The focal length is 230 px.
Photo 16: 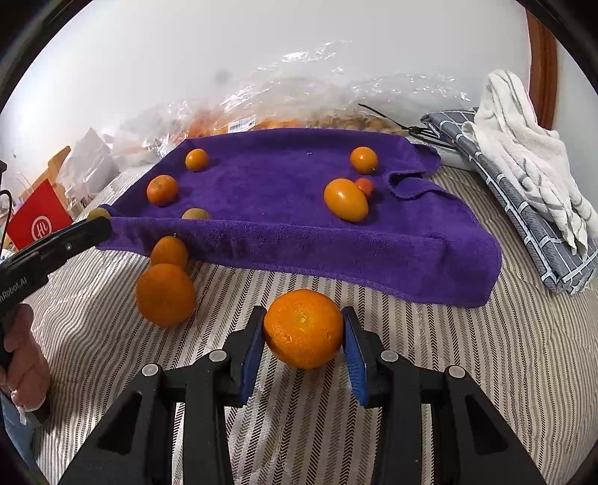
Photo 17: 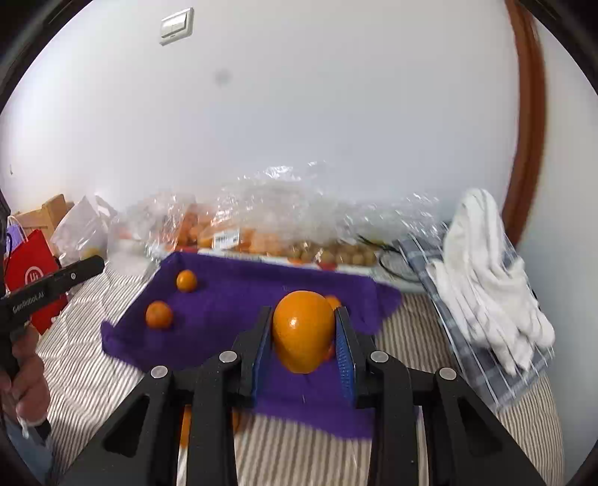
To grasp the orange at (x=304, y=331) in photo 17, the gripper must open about 29 mm.
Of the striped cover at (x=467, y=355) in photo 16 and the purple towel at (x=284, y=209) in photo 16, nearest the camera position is the striped cover.
